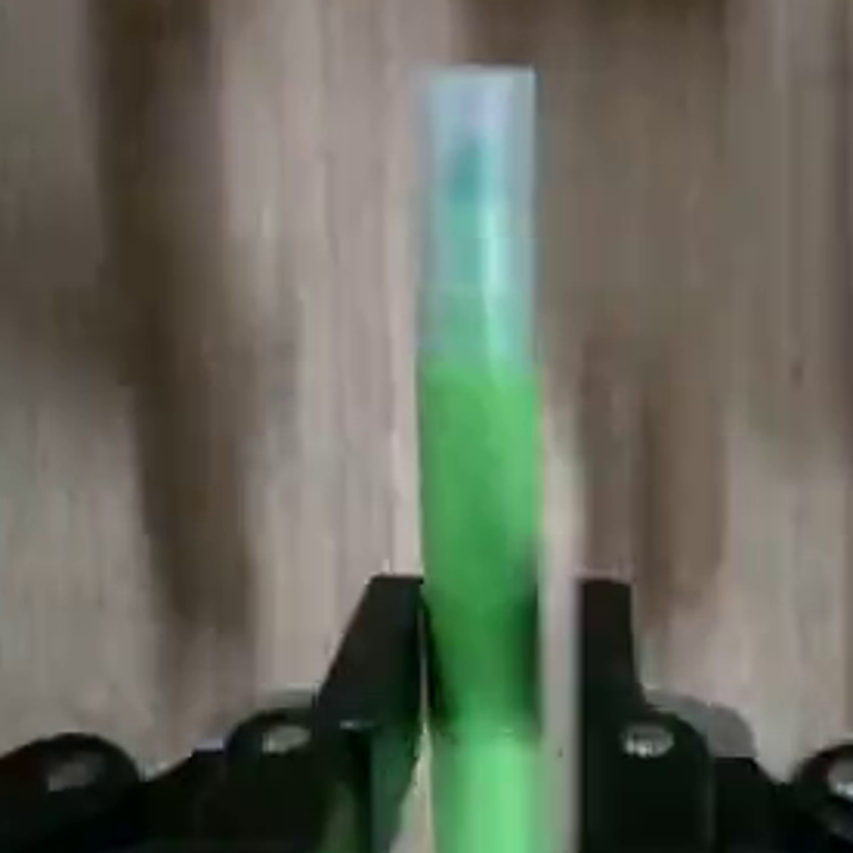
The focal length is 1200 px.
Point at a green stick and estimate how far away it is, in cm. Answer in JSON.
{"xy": [477, 428], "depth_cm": 13.9}
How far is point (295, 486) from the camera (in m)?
0.209
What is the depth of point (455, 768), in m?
0.143
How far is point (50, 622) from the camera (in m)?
0.211
